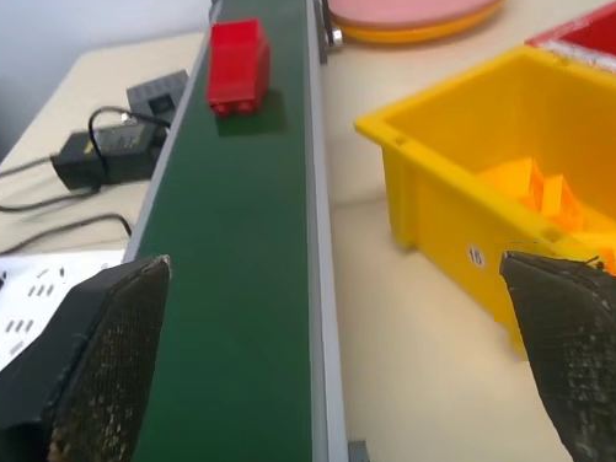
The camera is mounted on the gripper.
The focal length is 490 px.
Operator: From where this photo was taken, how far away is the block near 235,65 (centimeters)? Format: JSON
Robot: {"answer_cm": 30.1}
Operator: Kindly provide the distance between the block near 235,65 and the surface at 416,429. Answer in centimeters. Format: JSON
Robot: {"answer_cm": 23.0}
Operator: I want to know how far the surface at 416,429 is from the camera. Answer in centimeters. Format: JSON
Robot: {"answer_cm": 20.9}
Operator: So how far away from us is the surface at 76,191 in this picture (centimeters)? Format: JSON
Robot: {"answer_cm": 41.3}
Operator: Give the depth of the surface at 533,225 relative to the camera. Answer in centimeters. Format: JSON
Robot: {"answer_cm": 18.1}
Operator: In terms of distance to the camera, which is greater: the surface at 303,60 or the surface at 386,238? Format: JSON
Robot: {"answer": "surface at 303,60"}
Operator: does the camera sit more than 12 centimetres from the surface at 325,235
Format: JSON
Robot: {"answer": true}
